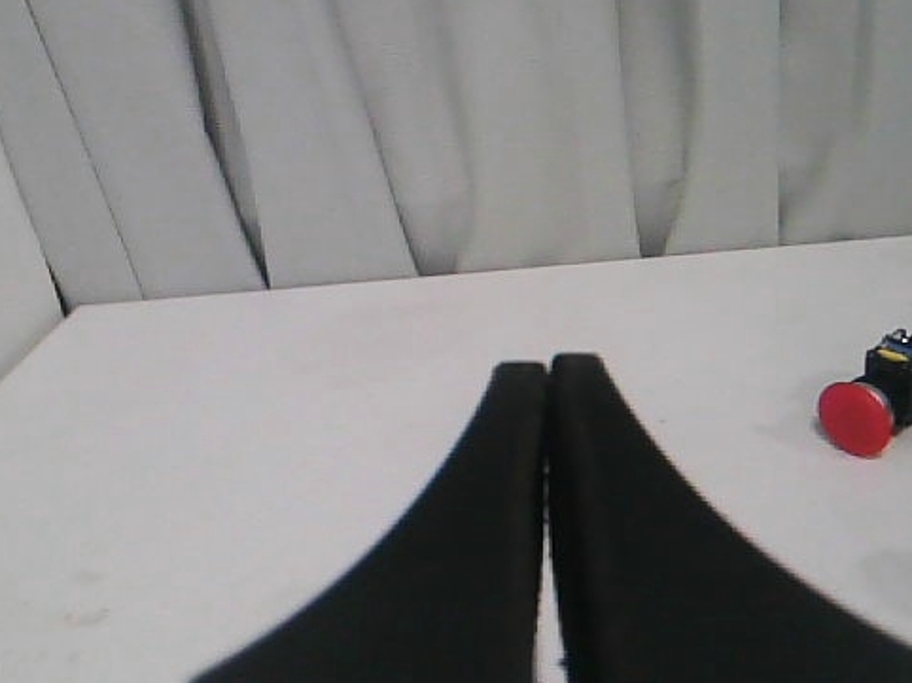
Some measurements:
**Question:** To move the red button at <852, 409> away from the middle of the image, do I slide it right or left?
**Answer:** Right

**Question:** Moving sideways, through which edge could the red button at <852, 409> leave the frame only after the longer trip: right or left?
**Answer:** Left

